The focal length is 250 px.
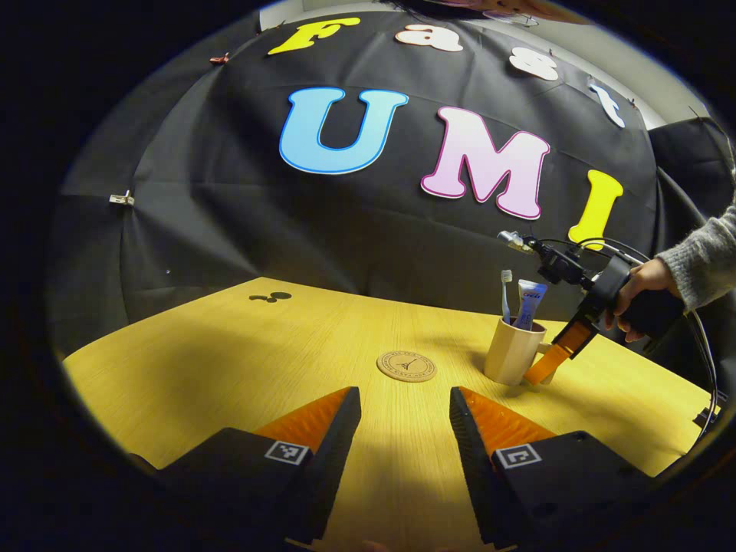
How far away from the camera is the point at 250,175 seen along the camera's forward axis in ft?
1.899

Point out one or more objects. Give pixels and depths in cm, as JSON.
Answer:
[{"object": "coaster", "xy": [406, 366], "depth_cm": 34.8}]

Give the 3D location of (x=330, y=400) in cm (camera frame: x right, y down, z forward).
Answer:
(-2.5, 8.1, 12.5)

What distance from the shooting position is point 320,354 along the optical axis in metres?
0.354

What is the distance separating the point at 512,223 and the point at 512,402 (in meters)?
0.528

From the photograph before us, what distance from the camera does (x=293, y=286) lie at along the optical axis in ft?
2.299

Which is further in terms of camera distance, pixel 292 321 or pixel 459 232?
pixel 459 232

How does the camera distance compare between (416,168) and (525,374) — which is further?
(416,168)

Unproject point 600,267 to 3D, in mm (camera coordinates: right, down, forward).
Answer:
(782, -40, 556)

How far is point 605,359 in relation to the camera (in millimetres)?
359

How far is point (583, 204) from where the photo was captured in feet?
1.682

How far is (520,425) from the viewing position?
8.1 cm

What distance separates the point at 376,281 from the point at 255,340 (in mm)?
411

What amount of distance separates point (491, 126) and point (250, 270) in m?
0.841

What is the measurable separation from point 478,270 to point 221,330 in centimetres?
63.7

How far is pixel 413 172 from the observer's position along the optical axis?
22.13 inches

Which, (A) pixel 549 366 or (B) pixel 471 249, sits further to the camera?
(B) pixel 471 249

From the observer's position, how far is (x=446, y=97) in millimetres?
483
